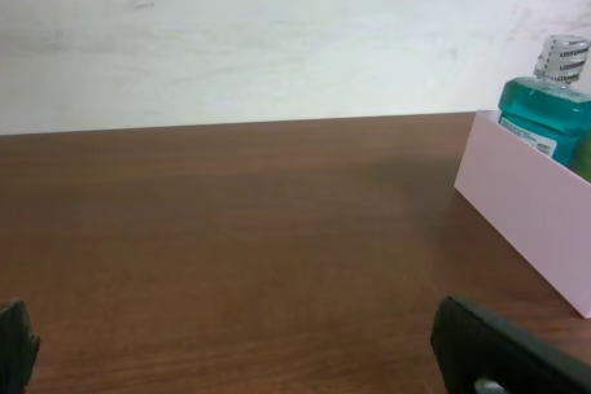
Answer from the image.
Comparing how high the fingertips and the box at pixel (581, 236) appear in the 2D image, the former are lower.
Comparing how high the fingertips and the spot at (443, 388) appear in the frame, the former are higher.
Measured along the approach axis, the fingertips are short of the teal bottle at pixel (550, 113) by 27.0 cm.
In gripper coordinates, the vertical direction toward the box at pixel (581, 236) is down.
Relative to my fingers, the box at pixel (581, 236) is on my right.
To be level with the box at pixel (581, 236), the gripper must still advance 19.0 cm.
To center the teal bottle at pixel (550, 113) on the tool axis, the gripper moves 26.5 cm right and 3.9 cm down.
